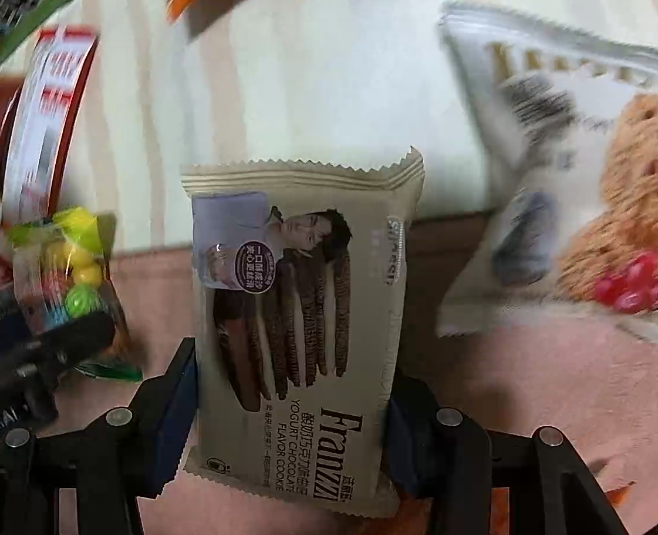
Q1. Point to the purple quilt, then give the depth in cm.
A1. not in the image

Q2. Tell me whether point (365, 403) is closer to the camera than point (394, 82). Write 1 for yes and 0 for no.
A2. 1

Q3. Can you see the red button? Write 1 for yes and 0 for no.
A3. 0

